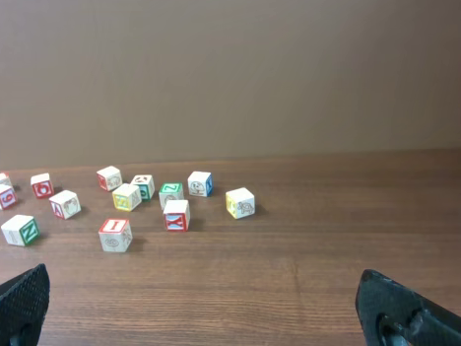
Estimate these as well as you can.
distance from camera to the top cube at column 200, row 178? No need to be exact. 501 mm
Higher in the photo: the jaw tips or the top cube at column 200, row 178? the top cube at column 200, row 178
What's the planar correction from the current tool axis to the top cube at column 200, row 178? 6 mm to the left, 153 mm down
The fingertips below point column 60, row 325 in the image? no
